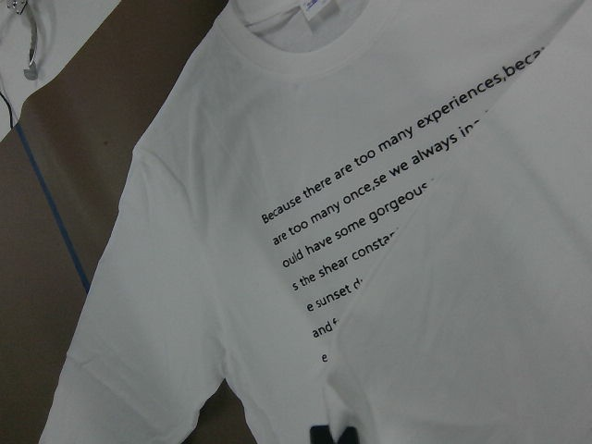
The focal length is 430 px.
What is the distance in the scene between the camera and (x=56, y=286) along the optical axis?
1.759 feet

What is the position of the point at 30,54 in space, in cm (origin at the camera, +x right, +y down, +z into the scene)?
(-43.0, -26.9, 68.6)

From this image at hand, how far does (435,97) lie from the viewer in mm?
331

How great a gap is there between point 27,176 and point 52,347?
0.223 metres

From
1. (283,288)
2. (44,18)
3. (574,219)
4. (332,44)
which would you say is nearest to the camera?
(574,219)

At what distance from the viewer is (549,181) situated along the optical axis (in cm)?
29.8

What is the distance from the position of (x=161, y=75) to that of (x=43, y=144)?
20.3 cm

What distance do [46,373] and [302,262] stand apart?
403mm

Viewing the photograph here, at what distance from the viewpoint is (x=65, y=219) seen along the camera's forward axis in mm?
524

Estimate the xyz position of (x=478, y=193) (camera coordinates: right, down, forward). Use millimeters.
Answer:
(132, -19, 310)

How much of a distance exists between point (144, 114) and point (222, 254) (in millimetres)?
178

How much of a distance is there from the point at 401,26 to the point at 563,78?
0.124 meters

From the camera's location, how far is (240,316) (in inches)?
16.47

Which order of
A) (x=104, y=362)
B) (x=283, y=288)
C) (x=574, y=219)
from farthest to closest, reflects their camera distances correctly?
(x=104, y=362), (x=283, y=288), (x=574, y=219)

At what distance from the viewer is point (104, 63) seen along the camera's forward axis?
0.483 m

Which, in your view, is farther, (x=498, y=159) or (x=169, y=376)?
(x=169, y=376)

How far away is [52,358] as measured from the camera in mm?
546

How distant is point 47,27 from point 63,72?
0.241 m

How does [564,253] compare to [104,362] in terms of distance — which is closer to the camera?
[564,253]

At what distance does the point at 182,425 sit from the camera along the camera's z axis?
45.6cm

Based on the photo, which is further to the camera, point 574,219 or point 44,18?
point 44,18

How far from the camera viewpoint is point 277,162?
0.394 metres

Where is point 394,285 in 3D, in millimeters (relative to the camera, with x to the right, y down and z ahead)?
(71, 47, 312)
